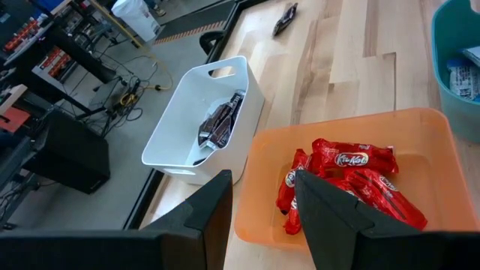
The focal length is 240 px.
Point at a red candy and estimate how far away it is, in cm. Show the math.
Pixel: (342, 154)
Opposite edges: (354, 166), (356, 143)
Apparent size = sqrt((356 - 354)^2 + (166 - 143)^2) = 23 px
Actual size ≈ 2.5 cm
Depth = focal length * actual size / apparent size = 240 * 2.5 / 23 = 26.1 cm
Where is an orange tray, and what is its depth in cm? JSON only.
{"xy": [412, 130], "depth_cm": 22.9}
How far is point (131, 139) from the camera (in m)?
2.390
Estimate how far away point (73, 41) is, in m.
2.994
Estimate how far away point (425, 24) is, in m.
0.337
